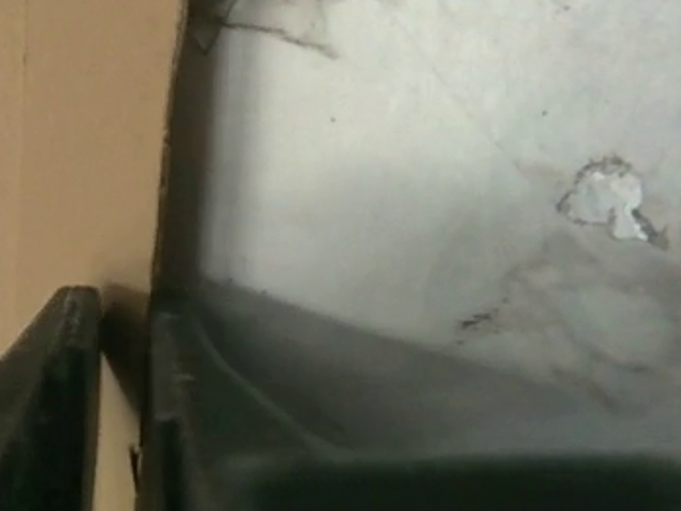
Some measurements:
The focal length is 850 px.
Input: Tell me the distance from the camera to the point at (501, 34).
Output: About 0.101 m
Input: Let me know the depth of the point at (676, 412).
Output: About 0.096 m
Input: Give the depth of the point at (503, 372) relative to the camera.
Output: About 0.109 m
